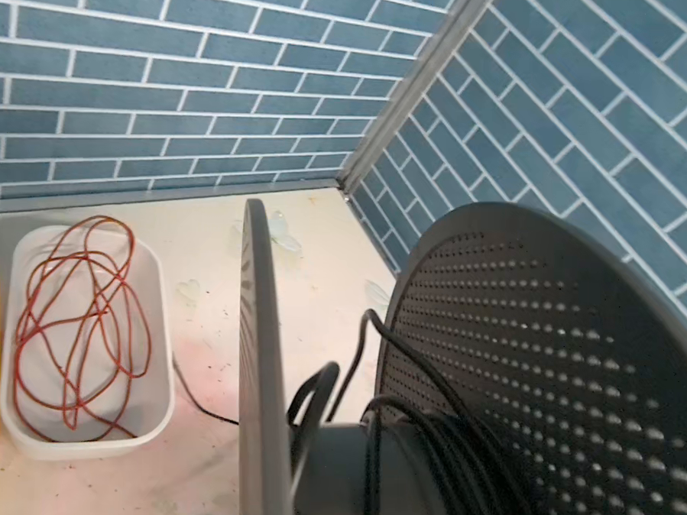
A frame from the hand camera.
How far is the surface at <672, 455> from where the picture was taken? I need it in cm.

9 cm

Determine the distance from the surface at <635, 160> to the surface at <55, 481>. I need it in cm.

77 cm

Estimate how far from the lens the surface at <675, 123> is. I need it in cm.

69 cm

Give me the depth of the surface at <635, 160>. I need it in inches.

29 in

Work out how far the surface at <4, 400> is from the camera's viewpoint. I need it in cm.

42 cm

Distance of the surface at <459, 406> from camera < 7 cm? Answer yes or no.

no

